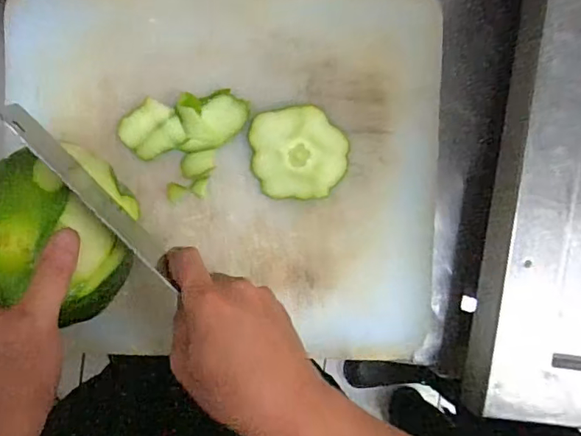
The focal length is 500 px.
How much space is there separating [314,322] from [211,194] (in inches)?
6.02

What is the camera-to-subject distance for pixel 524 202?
0.439 meters

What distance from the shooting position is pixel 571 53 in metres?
0.443

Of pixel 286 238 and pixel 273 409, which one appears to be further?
pixel 286 238

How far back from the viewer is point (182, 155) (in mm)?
451

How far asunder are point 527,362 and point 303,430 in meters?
0.248

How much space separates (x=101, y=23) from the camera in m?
0.433

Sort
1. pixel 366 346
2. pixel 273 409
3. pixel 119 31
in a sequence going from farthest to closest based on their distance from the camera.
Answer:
pixel 366 346
pixel 119 31
pixel 273 409

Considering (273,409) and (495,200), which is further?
(495,200)

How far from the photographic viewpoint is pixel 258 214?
471 millimetres

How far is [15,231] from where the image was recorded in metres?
0.307

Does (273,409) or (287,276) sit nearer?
(273,409)

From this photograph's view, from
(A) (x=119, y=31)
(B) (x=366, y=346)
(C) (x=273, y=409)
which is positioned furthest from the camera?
(B) (x=366, y=346)

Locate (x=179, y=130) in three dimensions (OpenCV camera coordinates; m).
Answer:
(-0.103, -0.079, 0.447)

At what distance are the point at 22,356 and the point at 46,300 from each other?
35 mm

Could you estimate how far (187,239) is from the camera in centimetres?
45.7

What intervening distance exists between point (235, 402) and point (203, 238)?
0.204m

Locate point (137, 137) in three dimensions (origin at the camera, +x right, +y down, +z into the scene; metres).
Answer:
(-0.140, -0.073, 0.438)

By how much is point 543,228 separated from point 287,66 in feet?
0.831

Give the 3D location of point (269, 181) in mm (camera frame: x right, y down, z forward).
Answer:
(-22, -33, 459)

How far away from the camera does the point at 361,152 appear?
18.97 inches

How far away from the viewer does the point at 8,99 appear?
1.377 ft

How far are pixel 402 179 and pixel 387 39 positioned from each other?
12.7cm
